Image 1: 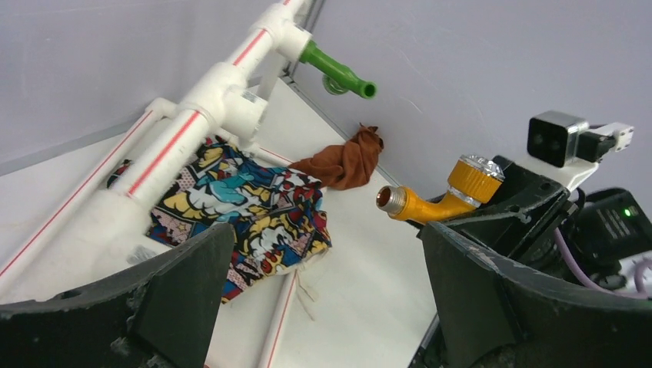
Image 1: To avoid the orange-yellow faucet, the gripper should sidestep left.
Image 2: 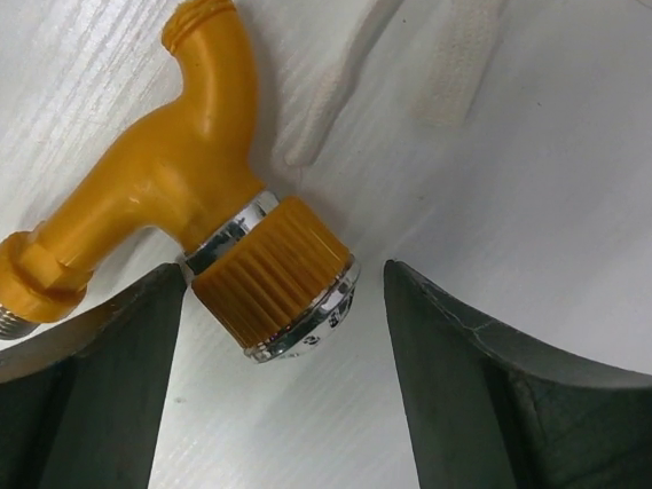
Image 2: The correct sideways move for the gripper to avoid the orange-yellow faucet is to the right.
